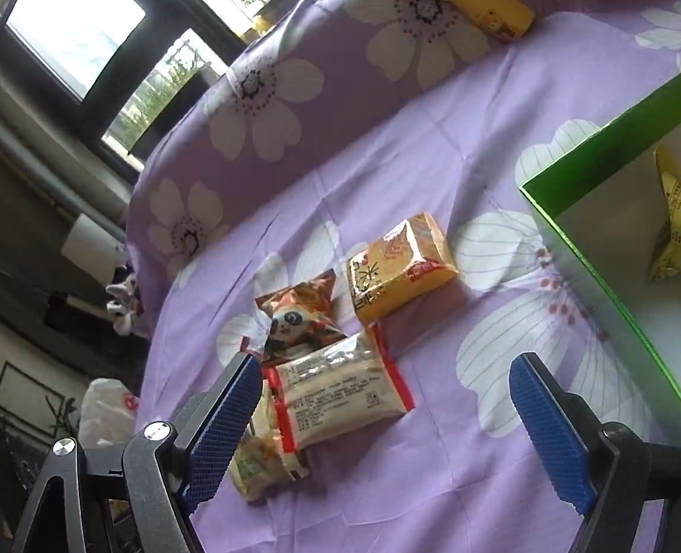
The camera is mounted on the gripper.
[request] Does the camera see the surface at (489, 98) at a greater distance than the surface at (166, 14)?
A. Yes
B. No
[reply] B. No
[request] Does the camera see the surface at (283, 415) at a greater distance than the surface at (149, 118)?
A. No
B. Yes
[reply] A. No
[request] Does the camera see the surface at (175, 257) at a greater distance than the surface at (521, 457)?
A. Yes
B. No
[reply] A. Yes
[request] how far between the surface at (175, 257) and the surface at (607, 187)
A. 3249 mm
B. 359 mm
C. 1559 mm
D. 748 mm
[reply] D. 748 mm
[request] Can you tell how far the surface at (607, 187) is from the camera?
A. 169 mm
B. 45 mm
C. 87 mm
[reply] A. 169 mm
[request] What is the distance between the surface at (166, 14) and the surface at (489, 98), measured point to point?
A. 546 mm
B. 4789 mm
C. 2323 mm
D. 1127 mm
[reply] D. 1127 mm
